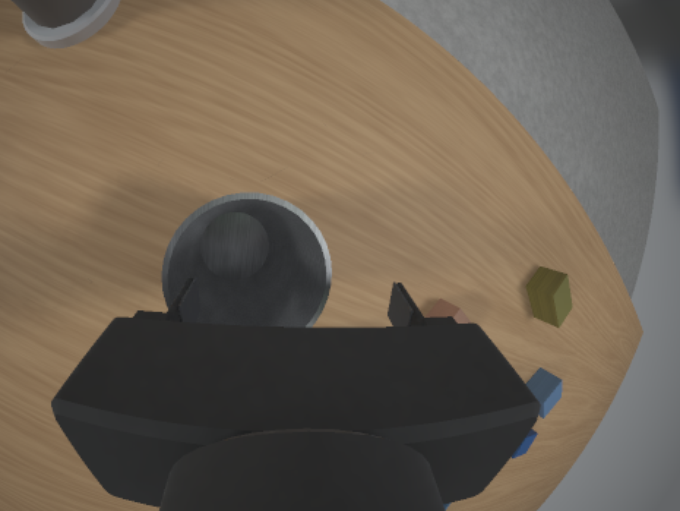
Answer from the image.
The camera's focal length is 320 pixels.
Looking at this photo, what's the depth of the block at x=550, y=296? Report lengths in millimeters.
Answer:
I'd estimate 355 millimeters.
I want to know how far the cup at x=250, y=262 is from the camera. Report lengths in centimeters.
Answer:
The depth is 24.3 centimeters.
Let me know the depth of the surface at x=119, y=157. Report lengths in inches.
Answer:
That's 7.5 inches.
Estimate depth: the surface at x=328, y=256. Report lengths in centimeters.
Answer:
Looks like 16.2 centimeters.
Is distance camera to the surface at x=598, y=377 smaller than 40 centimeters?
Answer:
no
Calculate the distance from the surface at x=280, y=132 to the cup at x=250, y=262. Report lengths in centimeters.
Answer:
About 10.5 centimeters apart.
